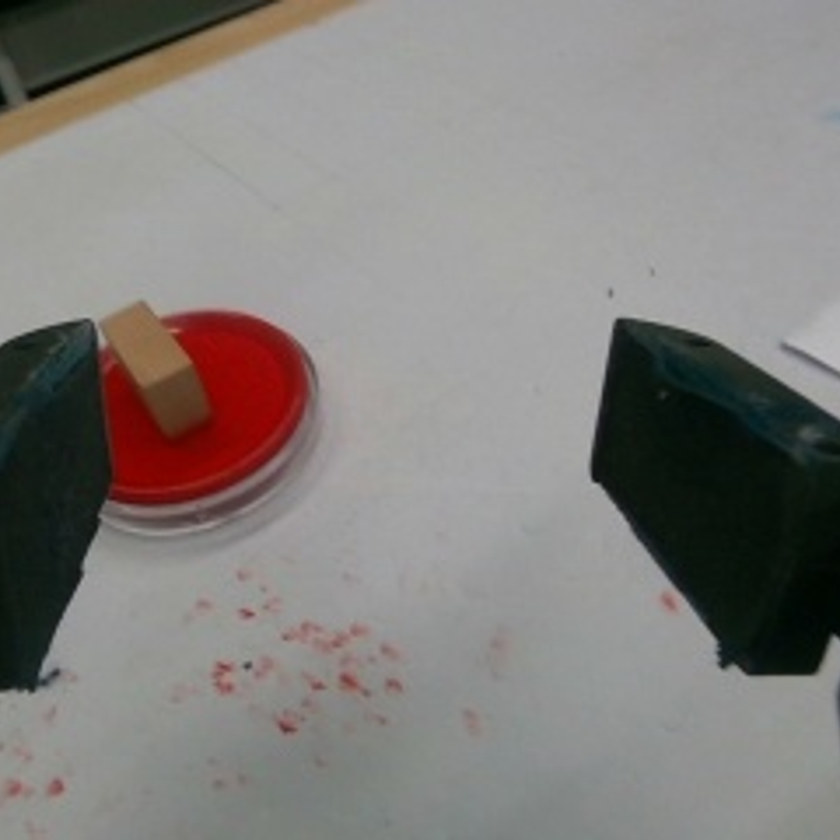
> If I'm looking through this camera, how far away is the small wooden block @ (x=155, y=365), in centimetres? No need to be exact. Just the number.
20
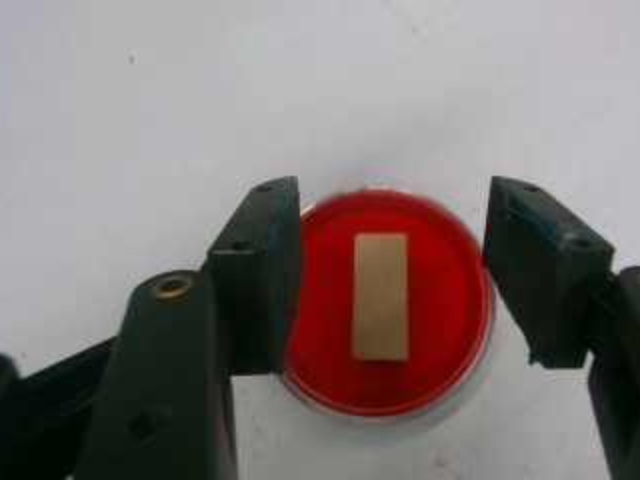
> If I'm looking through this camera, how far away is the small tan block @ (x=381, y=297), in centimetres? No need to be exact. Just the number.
12
